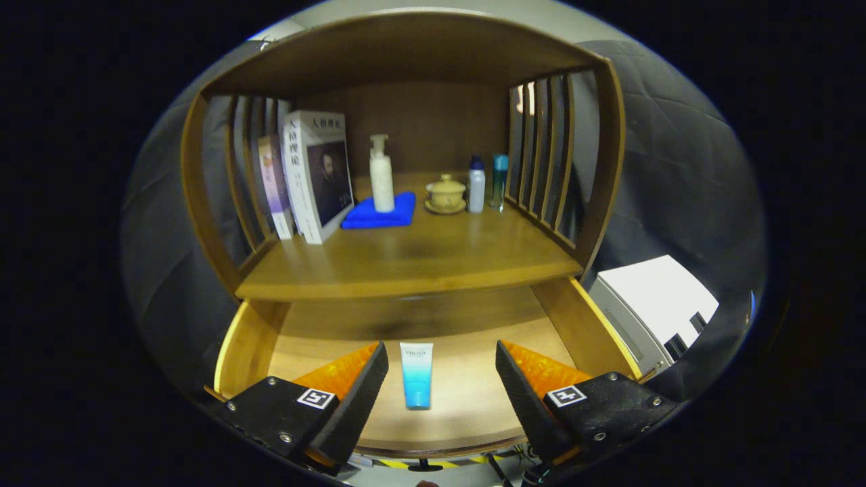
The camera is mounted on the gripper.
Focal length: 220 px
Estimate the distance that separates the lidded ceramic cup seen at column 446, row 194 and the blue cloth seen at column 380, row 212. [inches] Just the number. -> 5.3
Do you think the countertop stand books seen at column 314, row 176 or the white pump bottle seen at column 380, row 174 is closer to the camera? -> countertop stand books
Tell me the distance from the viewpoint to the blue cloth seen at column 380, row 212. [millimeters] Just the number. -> 423
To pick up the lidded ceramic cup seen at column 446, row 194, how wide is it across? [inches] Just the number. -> 2.8
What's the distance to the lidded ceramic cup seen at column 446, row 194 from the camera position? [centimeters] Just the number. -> 41.3
